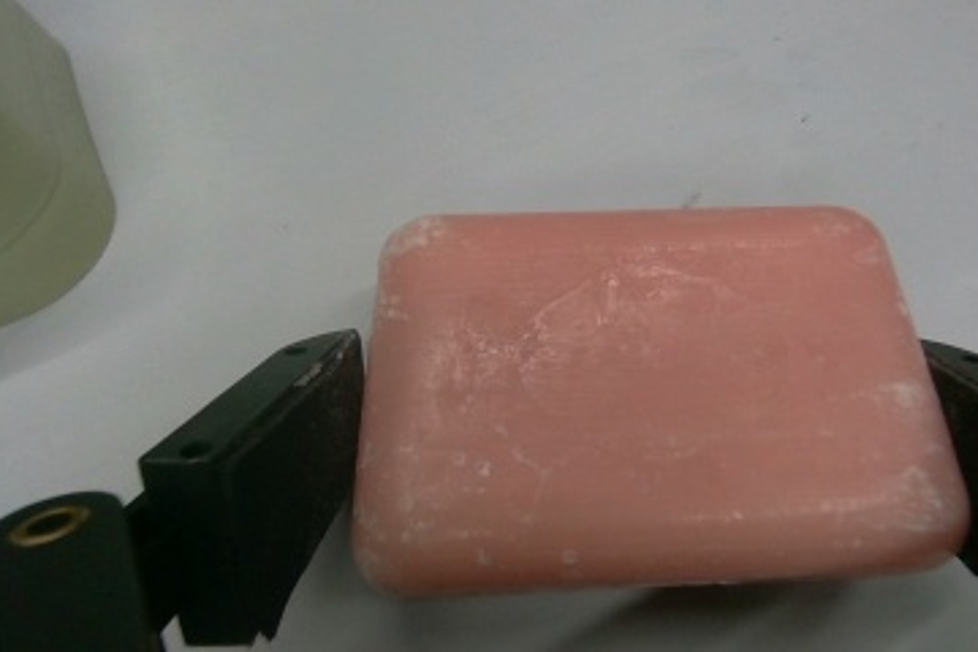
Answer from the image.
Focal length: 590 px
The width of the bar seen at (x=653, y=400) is 0.046 m.
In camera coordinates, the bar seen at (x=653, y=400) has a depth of 0.069 m.
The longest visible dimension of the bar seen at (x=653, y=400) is 0.069 m.
